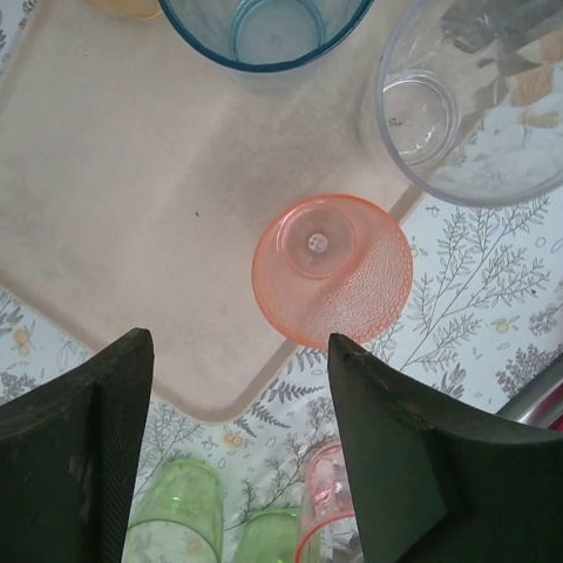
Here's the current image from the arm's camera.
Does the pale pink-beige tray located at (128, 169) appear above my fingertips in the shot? yes
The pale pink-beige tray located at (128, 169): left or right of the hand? left
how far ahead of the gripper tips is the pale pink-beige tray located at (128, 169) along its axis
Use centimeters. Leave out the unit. 18.1
